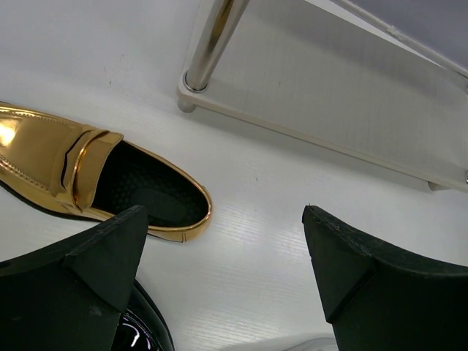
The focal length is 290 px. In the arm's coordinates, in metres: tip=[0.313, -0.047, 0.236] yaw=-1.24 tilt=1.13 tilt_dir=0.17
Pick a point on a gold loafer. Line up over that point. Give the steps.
Gold loafer: pixel (75, 171)
Going straight down, the gripper lands at: (186, 225)
Gap right in the picture ≈ -0.102 m
Gap up in the picture ≈ 0.049 m
Picture right, in the arm's axes = (cos(yaw), sin(yaw)) = (cos(-1.24), sin(-1.24)) = (0.325, -0.946)
Picture up, in the arm's axes = (-sin(yaw), cos(yaw)) = (0.946, 0.325)
Move = gap right × picture right + gap up × picture up = -0.102 × (0.325, -0.946) + 0.049 × (0.946, 0.325) = (0.013, 0.112) m
Goal = tip + move = (0.313, -0.047) + (0.013, 0.112) = (0.326, 0.065) m
Distance to move = √(0.013² + 0.112²) = 0.113 m
Lined up before moving (within 0.02 m)? 0.113 ≥ 0.02, so no
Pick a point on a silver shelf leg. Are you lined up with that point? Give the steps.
Silver shelf leg: pixel (227, 12)
Going straight down, the gripper lands at: (186, 225)
Gap right in the picture ≈ 0.011 m
Gap up in the picture ≈ 0.151 m
Picture right, in the arm's axes = (cos(yaw), sin(yaw)) = (cos(-1.24), sin(-1.24)) = (0.325, -0.946)
Picture up, in the arm's axes = (-sin(yaw), cos(yaw)) = (0.946, 0.325)
Move = gap right × picture right + gap up × picture up = 0.011 × (0.325, -0.946) + 0.151 × (0.946, 0.325) = (0.146, 0.039) m
Goal = tip + move = (0.313, -0.047) + (0.146, 0.039) = (0.459, -0.008) m
Distance to move = √(0.146² + 0.039²) = 0.151 m
Lined up (within 0.02 m)? 0.151 ≥ 0.02, so no
